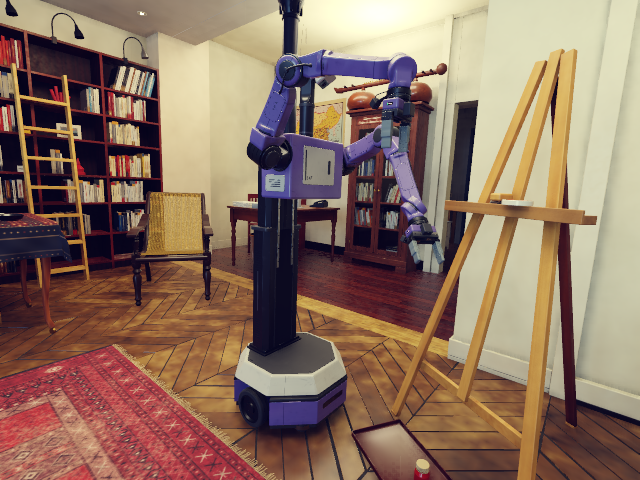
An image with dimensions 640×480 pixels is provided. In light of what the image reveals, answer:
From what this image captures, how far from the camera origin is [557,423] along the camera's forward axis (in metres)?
1.521

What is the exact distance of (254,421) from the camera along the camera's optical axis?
1403 mm

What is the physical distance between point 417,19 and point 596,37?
293.9 cm

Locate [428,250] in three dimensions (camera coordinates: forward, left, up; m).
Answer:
(4.215, -1.367, -0.132)

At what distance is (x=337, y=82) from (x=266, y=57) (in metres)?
1.299

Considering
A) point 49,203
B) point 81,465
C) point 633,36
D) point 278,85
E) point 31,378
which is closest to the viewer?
point 278,85

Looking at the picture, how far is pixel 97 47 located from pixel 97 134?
95.9 centimetres

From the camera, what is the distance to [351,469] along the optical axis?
122.9 centimetres

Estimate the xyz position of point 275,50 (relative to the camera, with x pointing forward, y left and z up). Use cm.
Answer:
(498.7, 66.3, 282.4)

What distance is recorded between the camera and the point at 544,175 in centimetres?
168.3

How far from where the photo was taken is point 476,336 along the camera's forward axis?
47.56 inches

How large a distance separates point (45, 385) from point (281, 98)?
178.7cm

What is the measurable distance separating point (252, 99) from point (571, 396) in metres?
5.387

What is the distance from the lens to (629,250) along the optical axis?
1.509 meters

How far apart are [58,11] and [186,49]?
1.260 meters

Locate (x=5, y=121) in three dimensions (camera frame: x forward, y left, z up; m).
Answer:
(3.021, 2.839, 1.070)

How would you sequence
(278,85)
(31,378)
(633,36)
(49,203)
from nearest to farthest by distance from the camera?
(278,85) < (633,36) < (31,378) < (49,203)

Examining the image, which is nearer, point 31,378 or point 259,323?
point 259,323

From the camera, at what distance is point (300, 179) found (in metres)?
1.291

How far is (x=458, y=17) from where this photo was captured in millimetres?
3766

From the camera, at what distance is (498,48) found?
5.758 feet

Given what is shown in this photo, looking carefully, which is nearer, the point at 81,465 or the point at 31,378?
the point at 81,465

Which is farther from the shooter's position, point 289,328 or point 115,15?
point 115,15
